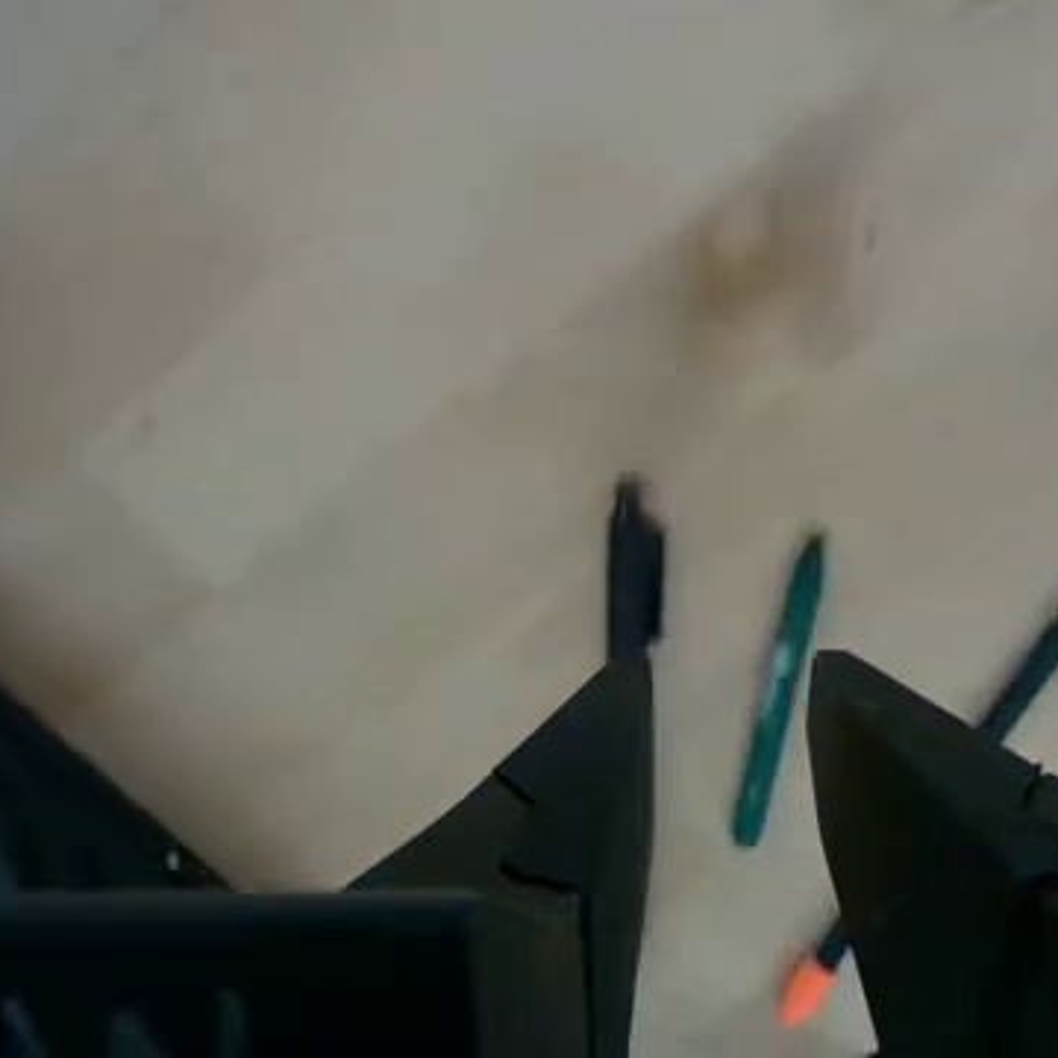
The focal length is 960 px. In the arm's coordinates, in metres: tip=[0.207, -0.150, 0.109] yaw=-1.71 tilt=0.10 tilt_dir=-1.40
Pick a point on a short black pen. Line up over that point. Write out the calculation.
Short black pen: at (630, 574)
Spot straight below the gripper: (632, 459)
Offset right in the image ≈ -0.001 m
Offset up in the image ≈ -0.027 m
Image right, in the arm's axes = (cos(yaw), sin(yaw)) = (cos(-1.71), sin(-1.71)) = (-0.139, -0.990)
Image up, in the arm's axes = (-sin(yaw), cos(yaw)) = (0.990, -0.139)
Move = offset right × image right + offset up × image up = -0.001 × (-0.139, -0.990) + (-0.027) × (0.990, -0.139) = (-0.027, 0.005) m
New position = tip + move = (0.207, -0.150) + (-0.027, 0.005) = (0.180, -0.145) m
Length of the move = √((-0.027)² + 0.005²) = 0.027 m
Lined up before moving (within 0.02 m)? 0.027 ≥ 0.02, so no
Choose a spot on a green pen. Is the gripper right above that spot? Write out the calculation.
Green pen: at (777, 697)
Spot straight below the gripper: (632, 459)
Offset right in the image ≈ 0.036 m
Offset up in the image ≈ -0.064 m
Image right, in the arm's axes = (cos(yaw), sin(yaw)) = (cos(-1.71), sin(-1.71)) = (-0.139, -0.990)
Image up, in the arm's axes = (-sin(yaw), cos(yaw)) = (0.990, -0.139)
Move = offset right × image right + offset up × image up = 0.036 × (-0.139, -0.990) + (-0.064) × (0.990, -0.139) = (-0.068, -0.027) m
New position = tip + move = (0.207, -0.150) + (-0.068, -0.027) = (0.139, -0.177) m
Length of the move = √((-0.068)² + (-0.027)²) = 0.073 m
Lined up (within 0.02 m)? 0.073 ≥ 0.02, so no
